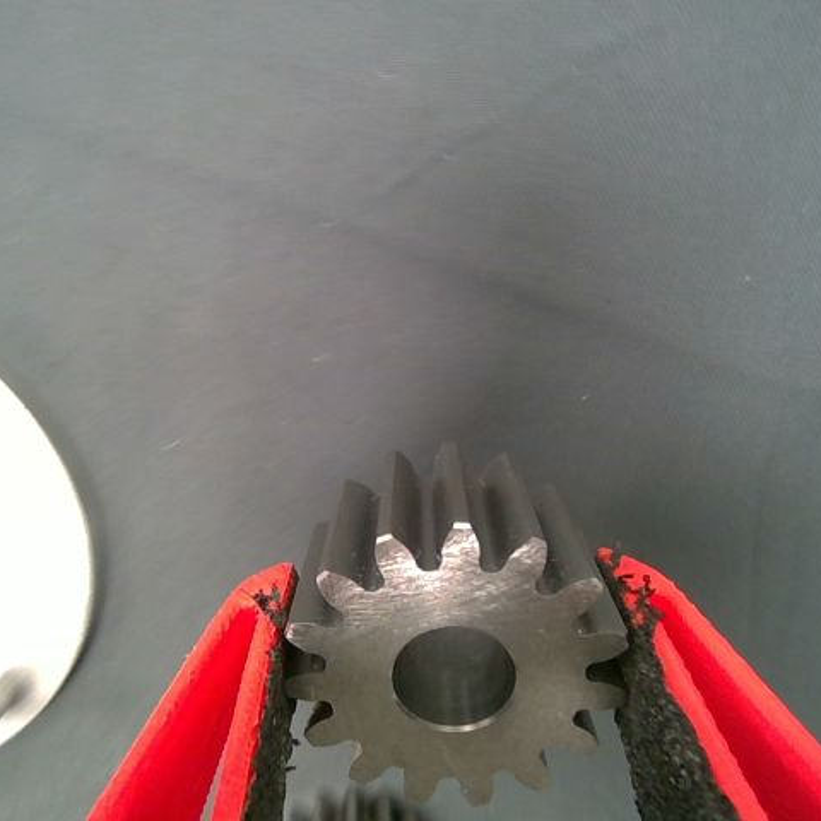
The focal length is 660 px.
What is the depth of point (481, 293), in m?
0.160
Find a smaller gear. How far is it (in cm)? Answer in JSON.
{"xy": [448, 667], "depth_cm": 8.4}
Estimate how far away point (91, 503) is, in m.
0.165
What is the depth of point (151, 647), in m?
0.179
